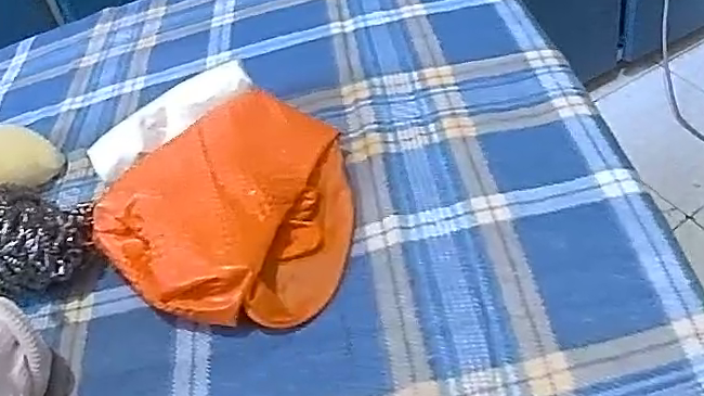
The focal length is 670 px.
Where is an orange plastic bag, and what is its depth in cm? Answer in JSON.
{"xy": [227, 220], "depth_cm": 21.2}
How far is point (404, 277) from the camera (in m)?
0.21
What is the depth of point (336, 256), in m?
0.22
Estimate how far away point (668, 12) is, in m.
1.08
